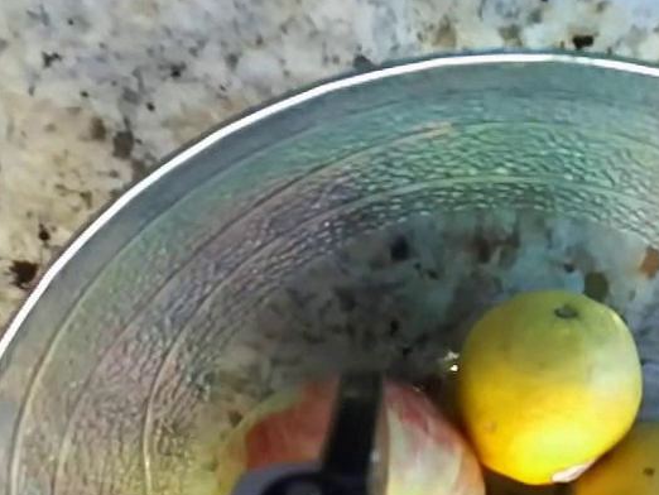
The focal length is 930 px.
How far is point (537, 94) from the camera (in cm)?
22.7
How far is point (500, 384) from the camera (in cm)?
27.6
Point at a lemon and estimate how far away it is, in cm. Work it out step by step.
Pixel: (549, 370)
Endpoints: (548, 291), (548, 483)
Size in pixels = 483 - 291 = 192 px
Actual size ~ 5.9 cm
Distance = focal length * actual size / size in pixels = 930 * 5.9 / 192 = 28.6 cm
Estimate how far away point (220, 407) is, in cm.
33.0
